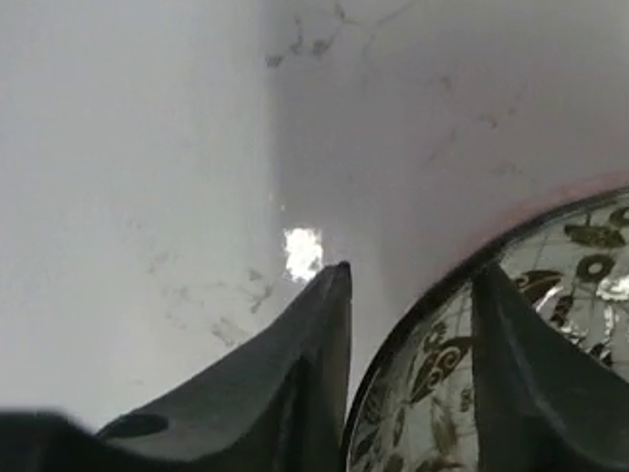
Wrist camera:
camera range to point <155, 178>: 6.9 inches
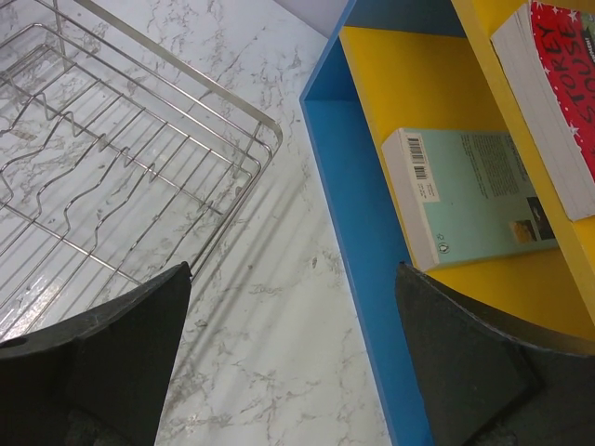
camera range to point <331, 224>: 18.7 inches
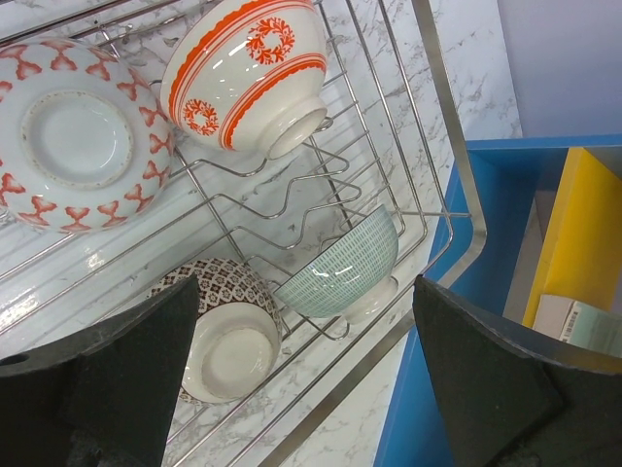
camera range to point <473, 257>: 13.7 inches
